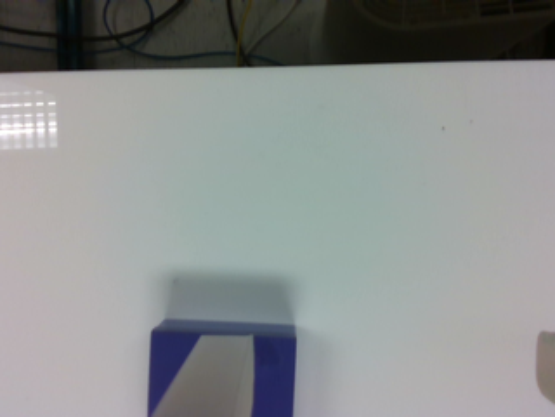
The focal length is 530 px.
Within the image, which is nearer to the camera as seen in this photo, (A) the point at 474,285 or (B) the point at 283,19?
(A) the point at 474,285

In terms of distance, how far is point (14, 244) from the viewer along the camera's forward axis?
0.318 meters

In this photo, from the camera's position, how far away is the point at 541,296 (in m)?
0.316

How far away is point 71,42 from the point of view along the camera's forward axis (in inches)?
49.11

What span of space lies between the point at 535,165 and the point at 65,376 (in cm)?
30.4

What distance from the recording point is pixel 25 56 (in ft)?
4.128

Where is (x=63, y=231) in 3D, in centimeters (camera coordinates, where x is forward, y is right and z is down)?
(31.7, -12.7, 1.5)

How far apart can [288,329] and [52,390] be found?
0.147 meters

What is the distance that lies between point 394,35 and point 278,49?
478 mm

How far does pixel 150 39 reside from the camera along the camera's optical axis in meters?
1.254

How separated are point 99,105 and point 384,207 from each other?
17.7 cm

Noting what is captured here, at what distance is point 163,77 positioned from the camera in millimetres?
311

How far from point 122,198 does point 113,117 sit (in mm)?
48

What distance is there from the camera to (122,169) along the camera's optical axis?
31.5 centimetres

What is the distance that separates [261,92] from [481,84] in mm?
128

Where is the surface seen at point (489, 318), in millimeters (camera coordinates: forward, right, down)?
(317, 125, 66)

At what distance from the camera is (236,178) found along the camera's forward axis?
0.314 m

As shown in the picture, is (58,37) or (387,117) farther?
(58,37)

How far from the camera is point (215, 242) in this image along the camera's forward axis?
0.316 m

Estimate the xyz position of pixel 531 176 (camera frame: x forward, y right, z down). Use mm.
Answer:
(313, 147, -18)

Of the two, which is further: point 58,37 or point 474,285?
point 58,37
